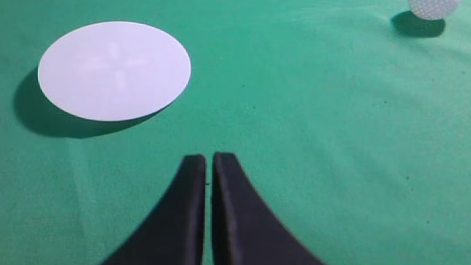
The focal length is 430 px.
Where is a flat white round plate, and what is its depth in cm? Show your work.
Position in the image: (113, 71)
Endpoints: (38, 71), (190, 71)
Size in pixels = 190 - 38 = 152 px
Physical size ~ 11.9 cm
Distance from the camera = focal length * physical size / size in pixels = 430 * 11.9 / 152 = 33.7 cm
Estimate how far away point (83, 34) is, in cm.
37.7
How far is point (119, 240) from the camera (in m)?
0.243
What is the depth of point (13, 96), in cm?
34.3
